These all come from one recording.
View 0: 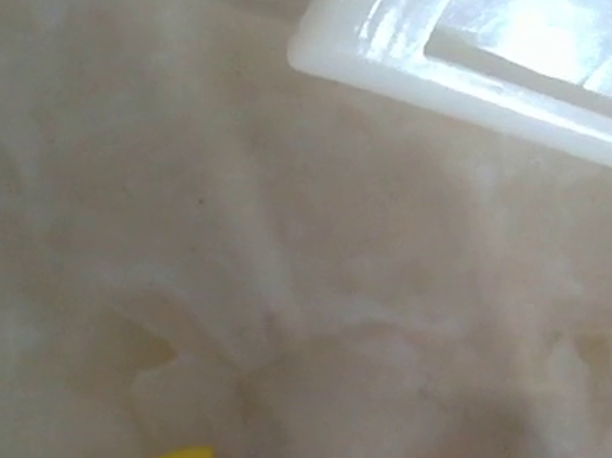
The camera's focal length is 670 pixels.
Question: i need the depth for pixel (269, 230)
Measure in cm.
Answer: roughly 11.7 cm

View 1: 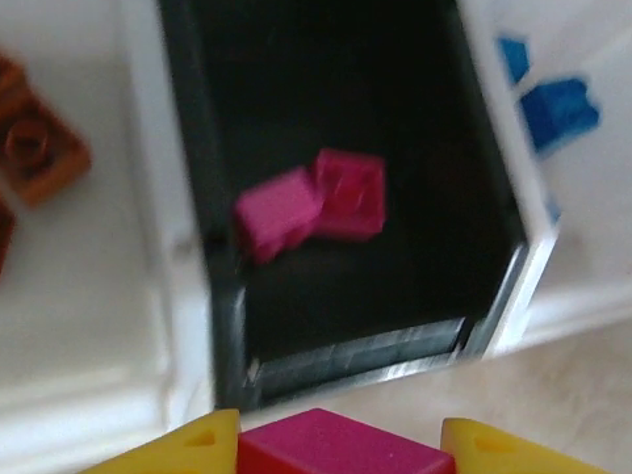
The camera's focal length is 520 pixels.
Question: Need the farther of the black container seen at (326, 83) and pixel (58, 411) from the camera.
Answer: the black container seen at (326, 83)

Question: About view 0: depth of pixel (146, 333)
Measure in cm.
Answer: roughly 10.9 cm

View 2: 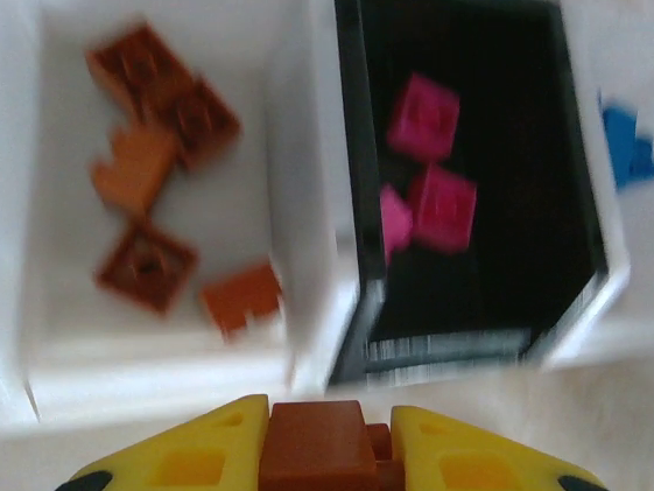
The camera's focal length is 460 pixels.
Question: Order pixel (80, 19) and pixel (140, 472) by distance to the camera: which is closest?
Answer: pixel (140, 472)

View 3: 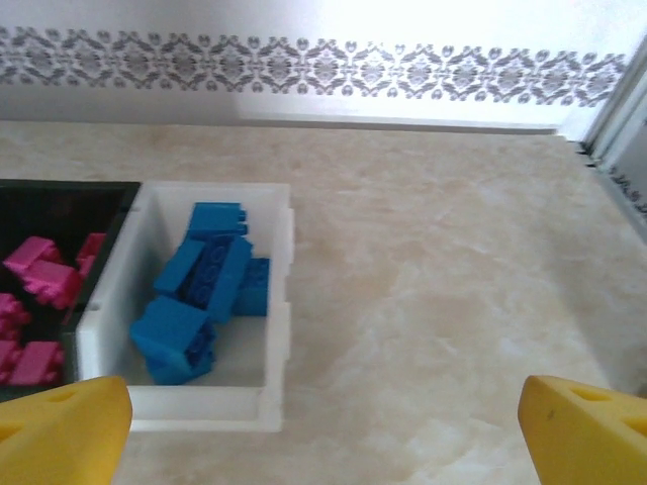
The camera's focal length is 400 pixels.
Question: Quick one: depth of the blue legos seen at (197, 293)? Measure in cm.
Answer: roughly 28.6 cm

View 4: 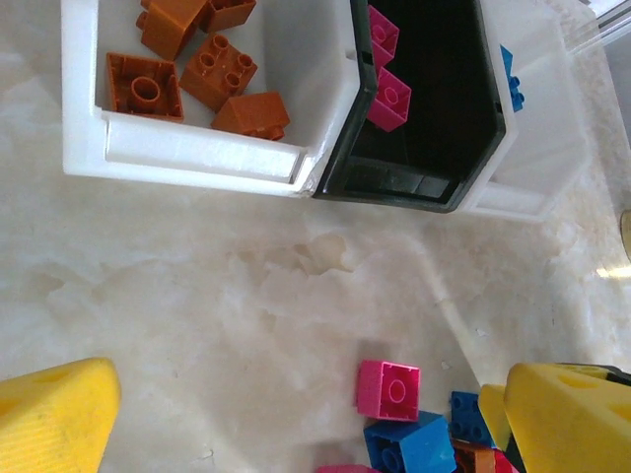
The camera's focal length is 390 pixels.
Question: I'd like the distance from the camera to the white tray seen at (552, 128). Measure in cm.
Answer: roughly 33.1 cm

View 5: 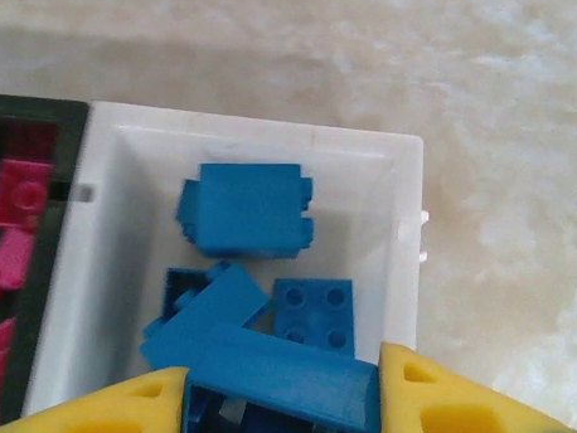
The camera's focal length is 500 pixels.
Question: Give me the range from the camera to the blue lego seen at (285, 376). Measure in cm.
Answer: roughly 8.0 cm

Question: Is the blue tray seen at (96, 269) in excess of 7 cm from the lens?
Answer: yes

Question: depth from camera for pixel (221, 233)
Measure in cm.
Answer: roughly 17.9 cm

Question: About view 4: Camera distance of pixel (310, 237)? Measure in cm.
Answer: roughly 24.7 cm

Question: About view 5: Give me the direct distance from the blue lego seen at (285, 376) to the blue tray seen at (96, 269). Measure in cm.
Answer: roughly 11.2 cm

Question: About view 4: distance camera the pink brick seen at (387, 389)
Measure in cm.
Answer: roughly 22.8 cm

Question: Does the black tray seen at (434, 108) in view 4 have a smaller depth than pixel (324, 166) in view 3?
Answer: yes

